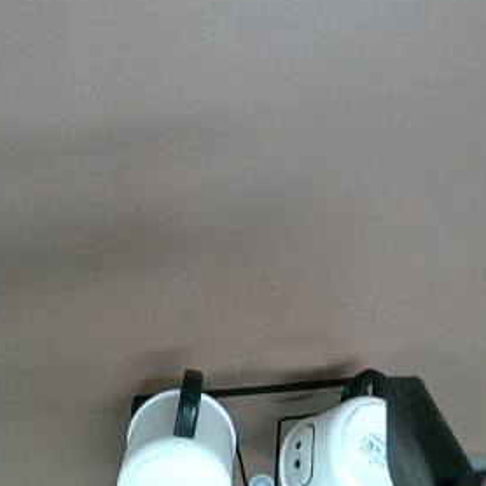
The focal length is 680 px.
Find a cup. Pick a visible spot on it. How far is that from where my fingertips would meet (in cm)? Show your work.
Where the fingertips would meet: at (188, 390), depth ≈ 16.4 cm
Cup: at (177, 472), depth ≈ 49.4 cm
Forward = object depth - fingertip depth = 49.4 - 16.4 = 33.0 cm
Right of the fingertips ≈ -3.0 cm
Down from the fingertips ≈ 18.1 cm
Total distance = sqrt(forward^2 + right^2 + down^2) = sqrt(33.0^2 + (-3.0)^2 + 18.1^2) = 37.8 cm
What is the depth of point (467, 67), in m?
0.610
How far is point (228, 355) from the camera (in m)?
0.647
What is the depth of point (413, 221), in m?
0.631
